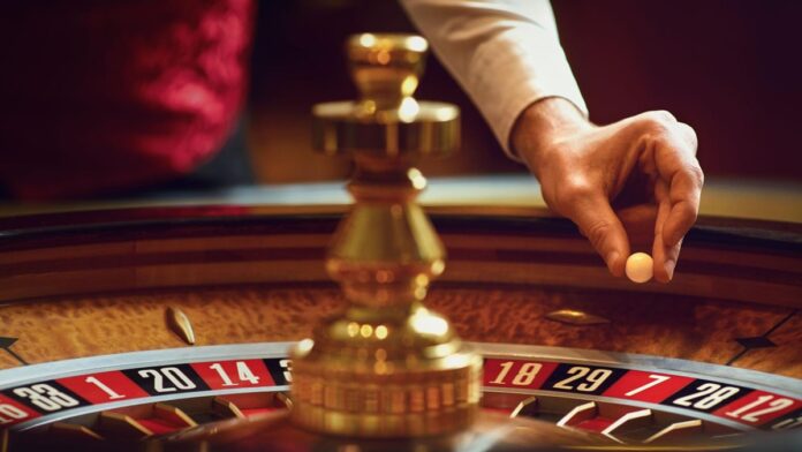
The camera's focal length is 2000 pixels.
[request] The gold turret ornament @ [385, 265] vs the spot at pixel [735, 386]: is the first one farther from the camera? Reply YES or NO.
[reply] NO
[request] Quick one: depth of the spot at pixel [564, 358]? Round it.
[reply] ~1.40 m
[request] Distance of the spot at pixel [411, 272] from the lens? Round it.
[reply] ~1.08 m
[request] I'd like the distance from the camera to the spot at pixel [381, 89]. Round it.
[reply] ~1.09 m
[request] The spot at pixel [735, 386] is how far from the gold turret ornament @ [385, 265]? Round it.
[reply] ~0.35 m
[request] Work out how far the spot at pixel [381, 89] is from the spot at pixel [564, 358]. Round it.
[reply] ~0.38 m
